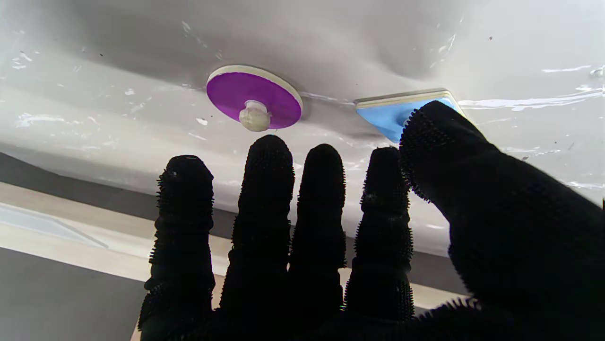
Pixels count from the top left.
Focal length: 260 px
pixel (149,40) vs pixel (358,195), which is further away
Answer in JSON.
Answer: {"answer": "pixel (358,195)"}
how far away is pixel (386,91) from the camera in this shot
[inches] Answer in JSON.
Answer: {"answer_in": 3.8}
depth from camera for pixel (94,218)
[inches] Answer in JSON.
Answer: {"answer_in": 17.5}
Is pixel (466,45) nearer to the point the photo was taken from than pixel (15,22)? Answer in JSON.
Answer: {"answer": true}
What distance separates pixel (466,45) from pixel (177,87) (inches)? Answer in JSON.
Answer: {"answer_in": 4.5}
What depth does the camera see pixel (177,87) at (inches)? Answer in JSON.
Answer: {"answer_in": 4.8}
